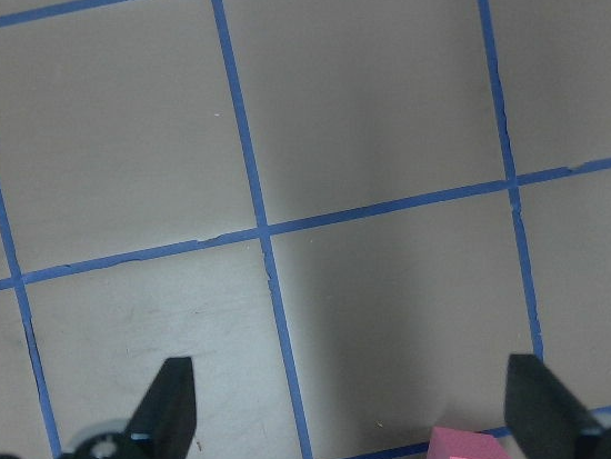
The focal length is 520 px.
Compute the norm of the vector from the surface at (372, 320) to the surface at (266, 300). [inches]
Measured in 3D, the distance from the surface at (372, 320) to the surface at (266, 300) is 4 inches.
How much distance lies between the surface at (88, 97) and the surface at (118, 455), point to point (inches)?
The distance of the surface at (88, 97) from the surface at (118, 455) is about 18 inches.
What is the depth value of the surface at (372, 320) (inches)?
The distance from the camera to the surface at (372, 320) is 20 inches.
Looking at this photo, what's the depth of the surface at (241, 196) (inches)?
The camera is separated from the surface at (241, 196) by 19 inches.
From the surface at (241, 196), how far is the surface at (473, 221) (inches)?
Measured point to point, the surface at (241, 196) and the surface at (473, 221) are 9 inches apart.
